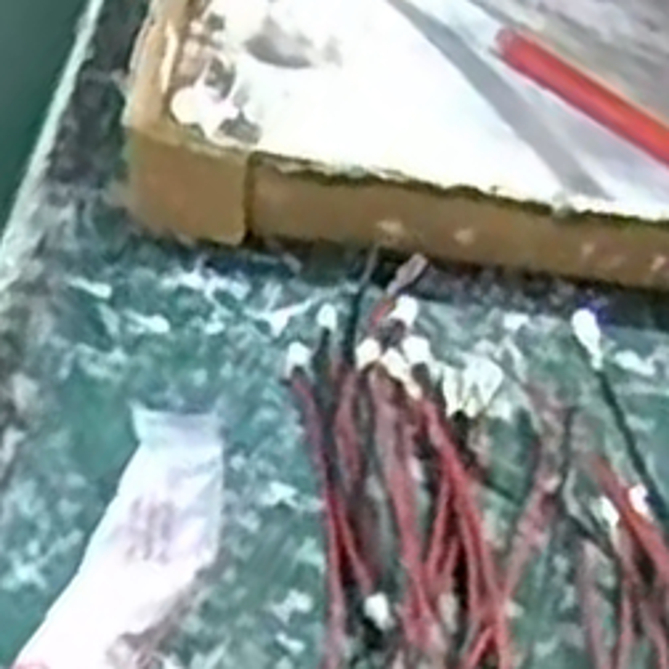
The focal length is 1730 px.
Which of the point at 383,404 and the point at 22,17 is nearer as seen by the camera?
the point at 383,404

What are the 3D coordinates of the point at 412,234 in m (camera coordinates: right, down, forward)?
(0.023, -0.029, 0.507)

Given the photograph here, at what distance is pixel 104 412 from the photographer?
1.540 ft

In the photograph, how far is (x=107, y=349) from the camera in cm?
48.6

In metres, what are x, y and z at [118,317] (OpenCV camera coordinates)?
(-0.061, -0.005, 0.493)

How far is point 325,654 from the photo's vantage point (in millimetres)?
426

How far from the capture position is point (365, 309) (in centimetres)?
50.1

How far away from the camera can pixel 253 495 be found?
0.457 meters

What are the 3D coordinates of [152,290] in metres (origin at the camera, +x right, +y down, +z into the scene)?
(-0.052, -0.013, 0.501)

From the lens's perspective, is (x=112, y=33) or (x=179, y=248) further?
(x=112, y=33)

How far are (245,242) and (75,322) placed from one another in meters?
0.057

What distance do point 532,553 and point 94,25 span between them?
0.797 feet

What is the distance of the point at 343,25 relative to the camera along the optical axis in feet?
1.888

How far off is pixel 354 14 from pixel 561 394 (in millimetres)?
166

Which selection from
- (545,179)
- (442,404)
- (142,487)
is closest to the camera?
(142,487)

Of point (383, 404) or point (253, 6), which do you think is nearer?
point (383, 404)

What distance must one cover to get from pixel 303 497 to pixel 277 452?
16 mm

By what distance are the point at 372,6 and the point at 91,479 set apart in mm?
212

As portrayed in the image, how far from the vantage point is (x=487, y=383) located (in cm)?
48.6

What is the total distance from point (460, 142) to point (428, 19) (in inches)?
2.06

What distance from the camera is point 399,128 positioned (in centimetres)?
56.9

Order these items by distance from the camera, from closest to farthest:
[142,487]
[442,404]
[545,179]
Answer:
[142,487] → [442,404] → [545,179]

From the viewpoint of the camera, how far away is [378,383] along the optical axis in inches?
18.81
